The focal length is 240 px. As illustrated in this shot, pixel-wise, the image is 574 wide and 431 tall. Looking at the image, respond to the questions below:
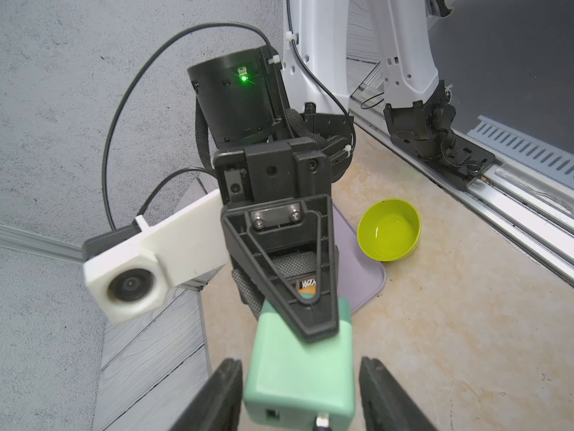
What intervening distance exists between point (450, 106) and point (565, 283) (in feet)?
0.888

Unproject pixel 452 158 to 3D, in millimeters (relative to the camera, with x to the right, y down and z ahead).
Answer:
(294, -93, 424)

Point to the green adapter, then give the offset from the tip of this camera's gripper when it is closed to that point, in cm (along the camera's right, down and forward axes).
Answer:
(297, 384), offset (0.1, 0.0, -1.1)

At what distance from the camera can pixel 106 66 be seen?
49.0 cm

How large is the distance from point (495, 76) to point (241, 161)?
0.559 m

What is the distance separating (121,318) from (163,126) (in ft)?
1.765

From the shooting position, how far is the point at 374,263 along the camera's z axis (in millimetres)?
456

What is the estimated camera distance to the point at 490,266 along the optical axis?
347 millimetres

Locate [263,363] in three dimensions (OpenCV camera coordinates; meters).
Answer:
(-0.008, 0.051, 0.087)

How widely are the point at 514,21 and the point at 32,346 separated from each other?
1.109 meters

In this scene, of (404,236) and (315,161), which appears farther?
(404,236)

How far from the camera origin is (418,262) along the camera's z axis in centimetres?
41.1

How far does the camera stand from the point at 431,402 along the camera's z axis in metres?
0.329

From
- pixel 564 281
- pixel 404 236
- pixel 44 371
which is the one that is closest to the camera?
pixel 564 281

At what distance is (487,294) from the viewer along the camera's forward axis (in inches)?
13.27

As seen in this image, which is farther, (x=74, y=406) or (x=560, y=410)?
(x=74, y=406)

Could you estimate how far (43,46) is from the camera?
1.462 feet

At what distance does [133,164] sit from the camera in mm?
586
